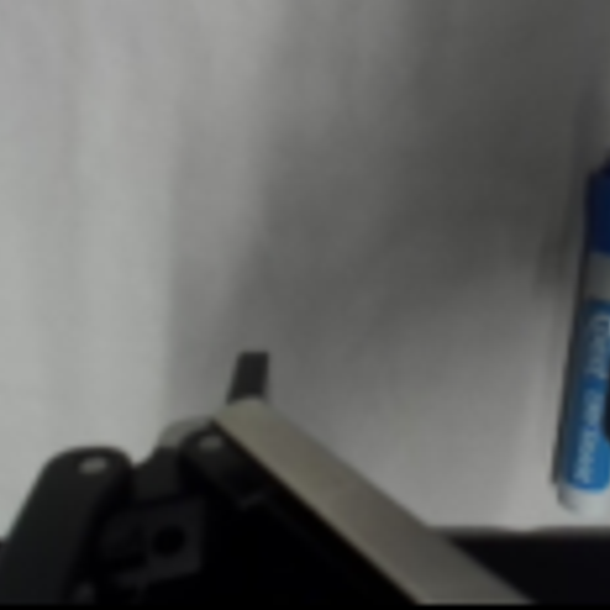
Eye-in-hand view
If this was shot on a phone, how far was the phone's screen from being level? 22°
